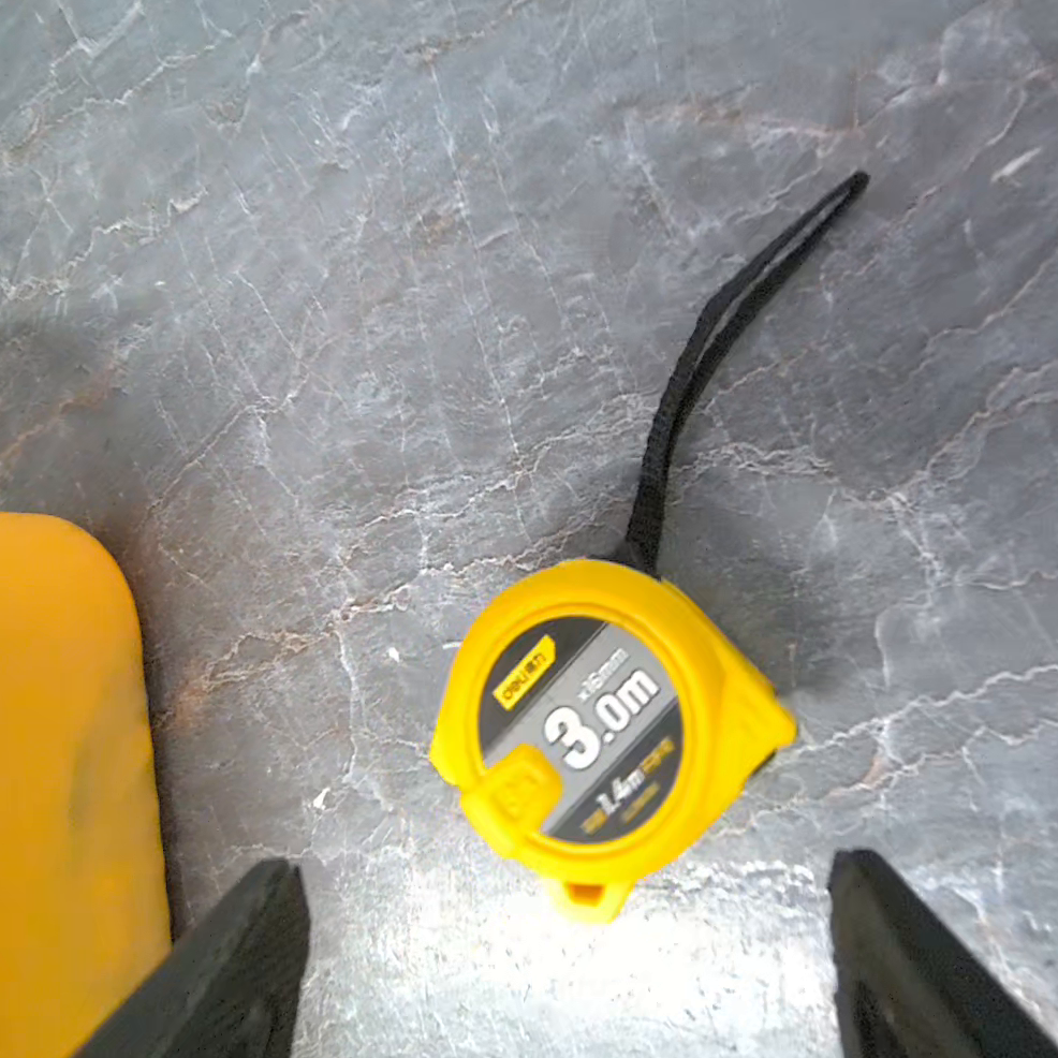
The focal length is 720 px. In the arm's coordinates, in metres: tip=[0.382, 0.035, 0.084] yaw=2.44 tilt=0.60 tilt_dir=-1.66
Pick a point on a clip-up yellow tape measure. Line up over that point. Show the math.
Clip-up yellow tape measure: pixel (607, 730)
Going straight down, the gripper lands at: (649, 799)
Offset right in the image ≈ -0.008 m
Offset up in the image ≈ 0.011 m
Image right, in the arm's axes = (cos(yaw), sin(yaw)) = (cos(2.44), sin(2.44)) = (-0.764, 0.645)
Image up, in the arm's axes = (-sin(yaw), cos(yaw)) = (-0.645, -0.764)
Move = offset right * image right + offset up * image up = -0.008 * (-0.764, 0.645) + 0.011 * (-0.645, -0.764) = (-0.001, -0.014) m
New position = tip + move = (0.382, 0.035) + (-0.001, -0.014) = (0.381, 0.021) m
Length of the move = sqrt((-0.001)^2 + (-0.014)^2) = 0.014 m
Lined up already (within 0.02 m)? 0.014 < 0.02, so yes
